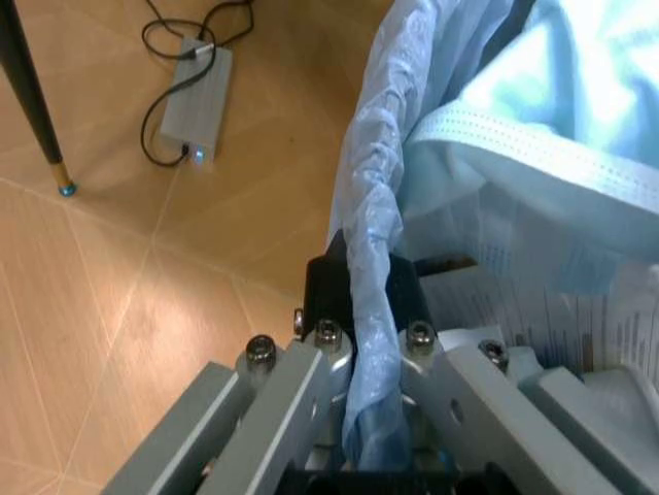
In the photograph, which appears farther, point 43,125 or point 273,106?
point 273,106

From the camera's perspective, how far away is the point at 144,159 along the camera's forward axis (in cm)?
87.0

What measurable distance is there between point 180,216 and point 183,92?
0.255m

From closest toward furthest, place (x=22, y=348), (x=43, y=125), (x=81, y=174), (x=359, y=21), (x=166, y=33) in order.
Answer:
(x=43, y=125) < (x=22, y=348) < (x=81, y=174) < (x=166, y=33) < (x=359, y=21)

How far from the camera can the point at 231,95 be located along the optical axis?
0.986 meters

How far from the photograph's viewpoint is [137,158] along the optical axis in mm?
866

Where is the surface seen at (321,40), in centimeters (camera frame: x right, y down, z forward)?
(-2.0, -53.2, 113.4)

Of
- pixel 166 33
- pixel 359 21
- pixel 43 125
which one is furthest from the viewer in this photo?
pixel 359 21

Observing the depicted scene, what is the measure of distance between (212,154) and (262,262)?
0.840 feet

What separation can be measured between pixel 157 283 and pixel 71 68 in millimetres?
493

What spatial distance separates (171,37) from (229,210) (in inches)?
17.04

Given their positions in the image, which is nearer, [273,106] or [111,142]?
[111,142]

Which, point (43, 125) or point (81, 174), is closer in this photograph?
point (43, 125)

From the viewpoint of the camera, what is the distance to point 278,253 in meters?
0.914

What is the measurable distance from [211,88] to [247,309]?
469 millimetres

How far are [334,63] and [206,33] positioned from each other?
0.404m

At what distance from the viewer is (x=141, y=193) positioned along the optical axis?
2.781 ft

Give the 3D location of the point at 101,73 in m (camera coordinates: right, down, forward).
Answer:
(-0.604, -0.355, 0.893)

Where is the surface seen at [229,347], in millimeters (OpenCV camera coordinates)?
(-240, 175, 822)

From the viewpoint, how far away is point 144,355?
0.766 m

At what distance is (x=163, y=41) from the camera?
961mm

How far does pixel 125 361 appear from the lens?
75.3cm

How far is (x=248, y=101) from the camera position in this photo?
3.274 feet
